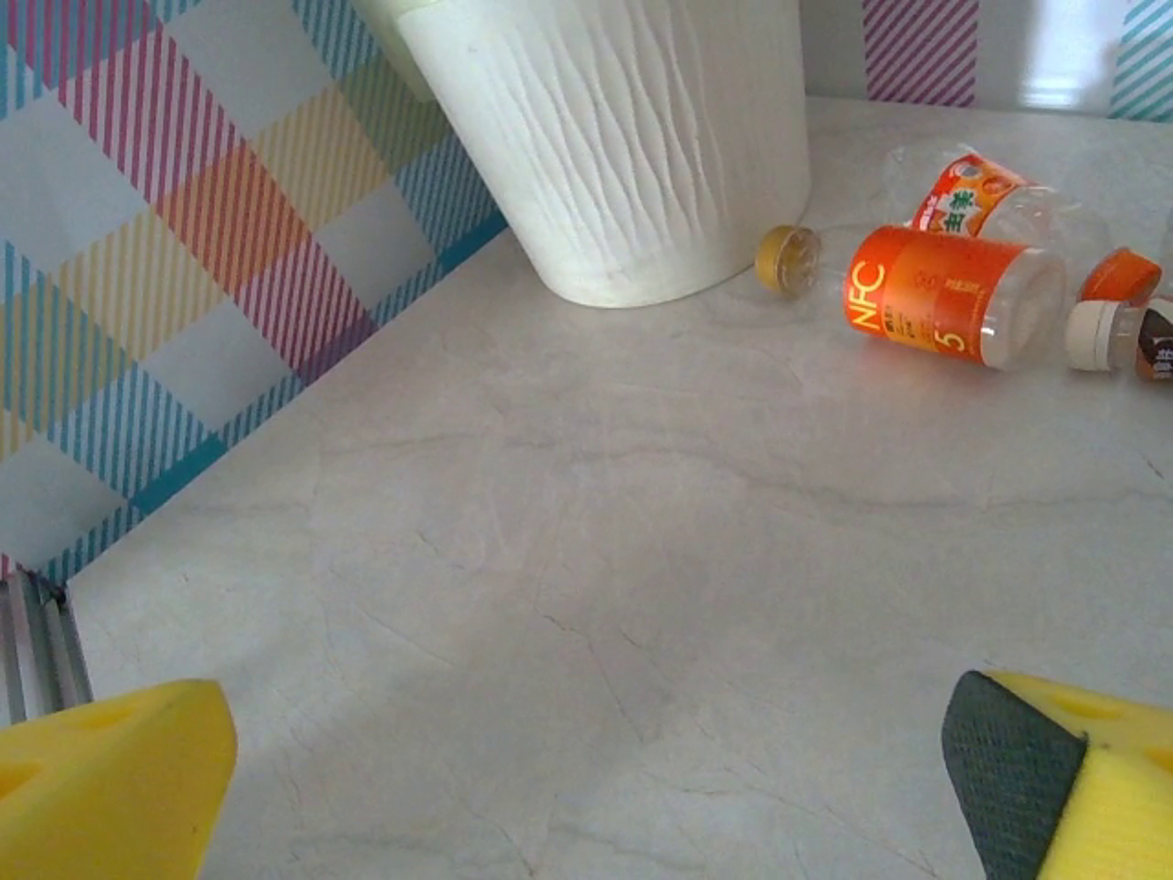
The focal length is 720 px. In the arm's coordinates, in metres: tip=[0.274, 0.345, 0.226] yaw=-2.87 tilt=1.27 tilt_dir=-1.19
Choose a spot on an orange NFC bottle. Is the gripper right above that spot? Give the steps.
Orange NFC bottle: pixel (944, 296)
Going straight down, the gripper lands: below the picture
Offset right in the picture ≈ 0.128 m
Offset up in the picture ≈ 0.248 m
Picture right, in the arm's axes = (cos(yaw), sin(yaw)) = (cos(-2.87), sin(-2.87)) = (-0.963, -0.268)
Picture up, in the arm's axes = (-sin(yaw), cos(yaw)) = (0.268, -0.963)
Move = offset right × picture right + offset up × picture up = 0.128 × (-0.963, -0.268) + 0.248 × (0.268, -0.963) = (-0.057, -0.273) m
Goal = tip + move = (0.274, 0.345) + (-0.057, -0.273) = (0.217, 0.072) m
Length of the move = √((-0.057)² + (-0.273)²) = 0.279 m
Lined up (within 0.02 m)? 0.279 ≥ 0.02, so no
